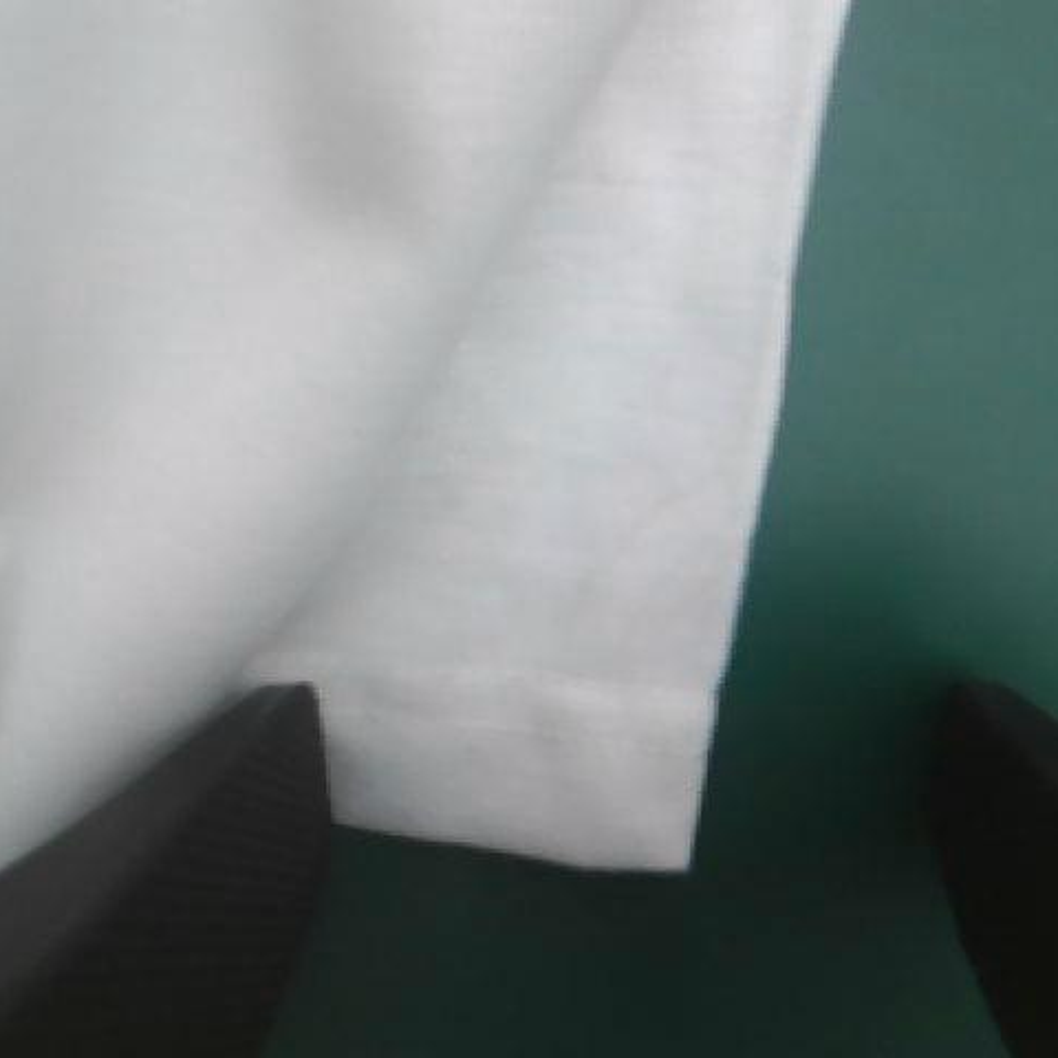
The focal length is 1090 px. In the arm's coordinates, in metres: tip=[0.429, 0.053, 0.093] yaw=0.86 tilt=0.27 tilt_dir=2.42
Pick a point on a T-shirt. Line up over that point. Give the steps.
T-shirt: pixel (523, 770)
Going straight down, the gripper lands at: (621, 746)
Gap right in the image ≈ -0.012 m
Gap up in the image ≈ -0.003 m
Image right, in the arm's axes = (cos(yaw), sin(yaw)) = (cos(0.86), sin(0.86)) = (0.652, 0.758)
Image up, in the arm's axes = (-sin(yaw), cos(yaw)) = (-0.758, 0.652)
Move = gap right × image right + gap up × image up = -0.012 × (0.652, 0.758) + (-0.003) × (-0.758, 0.652) = (-0.006, -0.011) m
Goal = tip + move = (0.429, 0.053) + (-0.006, -0.011) = (0.423, 0.042) m
Length of the move = √((-0.006)² + (-0.011)²) = 0.013 m
Lined up before the move (within 0.02 m)? 0.013 < 0.02, so yes
